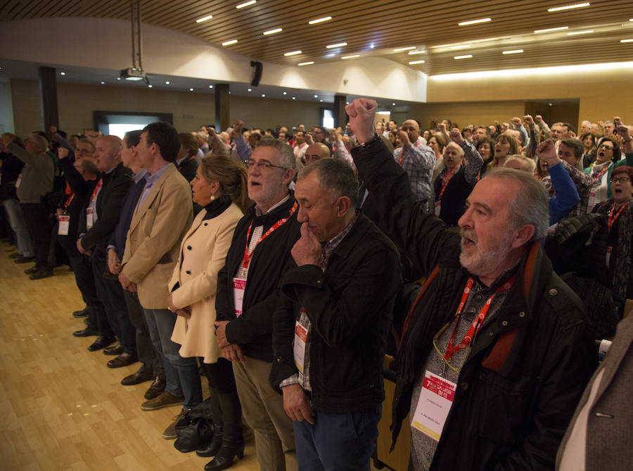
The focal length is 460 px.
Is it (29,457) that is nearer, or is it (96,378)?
(29,457)

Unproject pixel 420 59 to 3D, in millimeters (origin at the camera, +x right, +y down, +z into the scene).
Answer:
(3724, -6269, 16438)

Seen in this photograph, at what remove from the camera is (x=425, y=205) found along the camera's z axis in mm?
4703

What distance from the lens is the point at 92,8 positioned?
984cm

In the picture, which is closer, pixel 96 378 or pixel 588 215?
pixel 588 215

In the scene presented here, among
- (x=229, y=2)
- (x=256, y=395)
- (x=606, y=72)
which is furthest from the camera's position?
(x=606, y=72)

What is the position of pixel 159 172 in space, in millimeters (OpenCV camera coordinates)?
(-1005, -405, 2947)

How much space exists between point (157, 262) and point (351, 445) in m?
1.79

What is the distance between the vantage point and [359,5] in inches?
347

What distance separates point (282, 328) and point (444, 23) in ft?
33.4

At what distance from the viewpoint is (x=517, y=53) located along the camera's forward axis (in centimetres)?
1442

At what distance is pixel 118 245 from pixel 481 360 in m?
2.63

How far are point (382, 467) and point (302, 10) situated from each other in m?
8.92

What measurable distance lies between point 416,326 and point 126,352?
3066 millimetres

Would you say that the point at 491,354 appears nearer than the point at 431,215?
Yes

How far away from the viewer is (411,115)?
72.6 feet

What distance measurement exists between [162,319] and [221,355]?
657 millimetres

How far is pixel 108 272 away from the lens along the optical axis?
10.8 ft

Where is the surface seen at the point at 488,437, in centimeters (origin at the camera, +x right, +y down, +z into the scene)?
(43, 50, 115)

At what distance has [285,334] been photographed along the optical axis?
169 cm

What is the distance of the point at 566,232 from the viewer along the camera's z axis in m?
2.74

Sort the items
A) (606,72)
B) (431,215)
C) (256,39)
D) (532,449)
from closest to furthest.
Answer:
(532,449) → (431,215) → (256,39) → (606,72)

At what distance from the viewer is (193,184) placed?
2.44m
